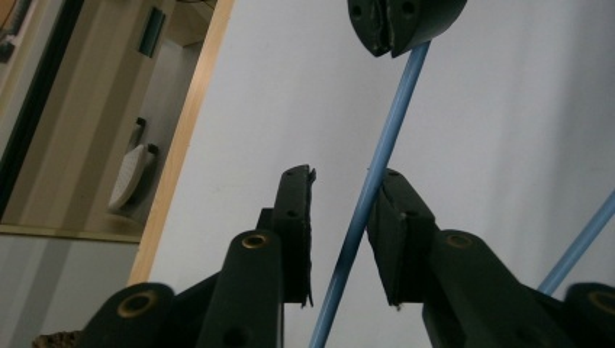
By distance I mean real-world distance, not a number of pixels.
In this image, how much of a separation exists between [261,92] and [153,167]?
162.9 centimetres

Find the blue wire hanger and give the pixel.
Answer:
(377, 174)

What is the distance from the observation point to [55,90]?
43.99 inches

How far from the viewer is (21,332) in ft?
3.467

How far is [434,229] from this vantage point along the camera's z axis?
0.072 meters

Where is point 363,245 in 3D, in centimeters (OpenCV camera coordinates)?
(4.3, 5.5, 24.3)

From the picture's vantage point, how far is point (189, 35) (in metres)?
1.780

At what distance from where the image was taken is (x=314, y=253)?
0.269 meters

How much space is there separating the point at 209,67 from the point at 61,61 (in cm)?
97.9

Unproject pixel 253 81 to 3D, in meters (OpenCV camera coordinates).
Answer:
(-0.067, -0.113, 0.384)

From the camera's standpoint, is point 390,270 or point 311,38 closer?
point 390,270

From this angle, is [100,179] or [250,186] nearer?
[250,186]

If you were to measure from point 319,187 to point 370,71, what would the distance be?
0.369ft

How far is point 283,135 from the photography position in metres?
0.328

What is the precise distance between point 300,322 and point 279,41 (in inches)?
11.96

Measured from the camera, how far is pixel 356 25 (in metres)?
0.083

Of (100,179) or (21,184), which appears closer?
(21,184)

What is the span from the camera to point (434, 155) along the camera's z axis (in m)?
0.225
